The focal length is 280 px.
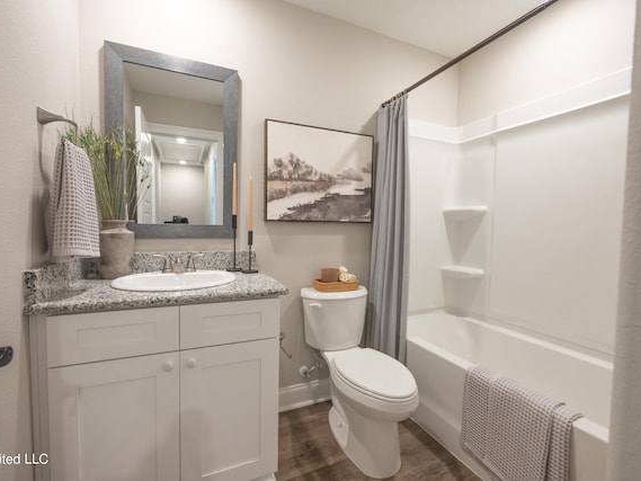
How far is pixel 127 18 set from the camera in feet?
4.46

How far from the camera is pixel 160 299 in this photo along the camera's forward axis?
1.00 meters

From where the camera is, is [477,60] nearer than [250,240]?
No

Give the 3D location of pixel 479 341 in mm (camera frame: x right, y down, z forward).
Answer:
(1128, 725, 2060)

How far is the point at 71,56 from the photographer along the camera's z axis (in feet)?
4.00

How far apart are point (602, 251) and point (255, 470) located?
203cm

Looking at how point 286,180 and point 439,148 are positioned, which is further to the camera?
point 439,148

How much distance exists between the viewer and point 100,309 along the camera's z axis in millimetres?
930

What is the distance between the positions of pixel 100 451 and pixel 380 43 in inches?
103

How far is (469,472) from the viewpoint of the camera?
1.38 m

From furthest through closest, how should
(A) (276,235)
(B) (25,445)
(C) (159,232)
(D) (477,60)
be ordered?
(D) (477,60), (A) (276,235), (C) (159,232), (B) (25,445)

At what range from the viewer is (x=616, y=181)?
4.94 ft

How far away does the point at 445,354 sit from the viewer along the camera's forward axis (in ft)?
5.18

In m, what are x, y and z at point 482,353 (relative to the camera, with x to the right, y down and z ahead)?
(1.13, 0.79, 2.03)

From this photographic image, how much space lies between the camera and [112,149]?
1.32 m

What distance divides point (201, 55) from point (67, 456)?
6.05 ft

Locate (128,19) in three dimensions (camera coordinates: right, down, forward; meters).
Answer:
(-0.96, -1.10, 1.36)

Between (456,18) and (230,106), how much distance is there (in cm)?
156

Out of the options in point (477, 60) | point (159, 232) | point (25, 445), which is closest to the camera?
point (25, 445)

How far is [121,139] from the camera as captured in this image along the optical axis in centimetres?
135

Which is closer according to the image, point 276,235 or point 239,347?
point 239,347

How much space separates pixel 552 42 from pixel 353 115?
126cm

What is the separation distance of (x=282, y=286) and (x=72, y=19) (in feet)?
5.04
